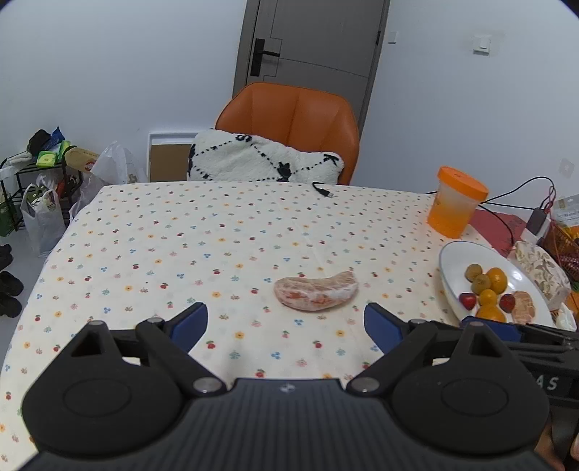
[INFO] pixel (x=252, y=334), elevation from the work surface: 0cm
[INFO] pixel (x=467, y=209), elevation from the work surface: 6cm
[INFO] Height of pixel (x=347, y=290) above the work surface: 2cm
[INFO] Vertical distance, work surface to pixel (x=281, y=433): 13cm
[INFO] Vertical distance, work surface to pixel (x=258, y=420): 13cm
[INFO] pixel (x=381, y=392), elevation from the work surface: 13cm
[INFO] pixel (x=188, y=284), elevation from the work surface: 0cm
